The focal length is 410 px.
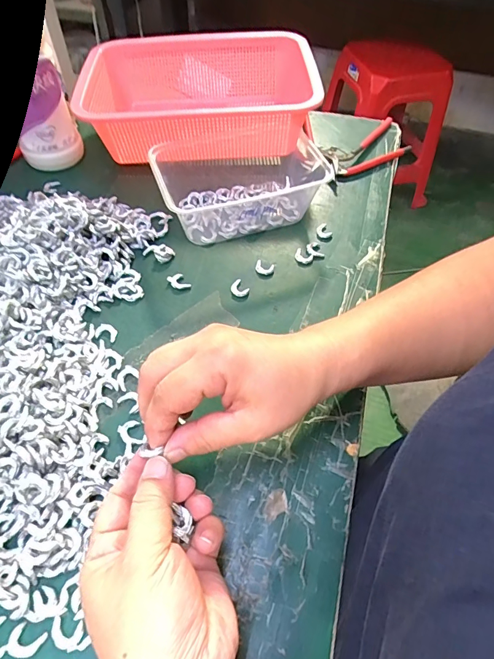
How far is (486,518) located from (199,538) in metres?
0.13

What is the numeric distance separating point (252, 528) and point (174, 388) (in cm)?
11.5

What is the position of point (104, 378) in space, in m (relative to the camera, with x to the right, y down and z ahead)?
(-0.111, 0.038, 0.317)

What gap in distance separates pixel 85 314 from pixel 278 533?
235 mm

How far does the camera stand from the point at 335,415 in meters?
0.31

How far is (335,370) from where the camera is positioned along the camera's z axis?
24.0 cm

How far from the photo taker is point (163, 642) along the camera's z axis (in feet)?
0.56

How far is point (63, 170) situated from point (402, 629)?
511 mm

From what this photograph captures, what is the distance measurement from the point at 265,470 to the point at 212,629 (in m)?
0.11

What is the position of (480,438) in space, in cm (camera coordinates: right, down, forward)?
(9.6, 4.5, 16.8)

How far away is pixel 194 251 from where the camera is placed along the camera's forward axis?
40.3 centimetres

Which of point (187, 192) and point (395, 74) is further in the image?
point (395, 74)

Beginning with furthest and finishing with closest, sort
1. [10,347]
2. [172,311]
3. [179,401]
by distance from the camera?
[172,311] > [10,347] > [179,401]

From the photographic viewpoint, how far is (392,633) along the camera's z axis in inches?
6.51

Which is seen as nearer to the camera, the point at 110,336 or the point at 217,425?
the point at 217,425

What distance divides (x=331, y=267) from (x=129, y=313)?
19.5cm

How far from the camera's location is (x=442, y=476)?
173 millimetres

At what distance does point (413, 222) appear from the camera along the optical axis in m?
1.56

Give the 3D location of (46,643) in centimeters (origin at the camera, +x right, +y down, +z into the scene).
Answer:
(-11.1, 17.4, 22.6)

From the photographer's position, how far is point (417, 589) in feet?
0.53

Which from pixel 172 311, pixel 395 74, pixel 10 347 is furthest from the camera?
pixel 395 74

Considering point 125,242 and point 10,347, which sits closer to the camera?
point 10,347

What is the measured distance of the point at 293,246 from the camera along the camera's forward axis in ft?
1.34
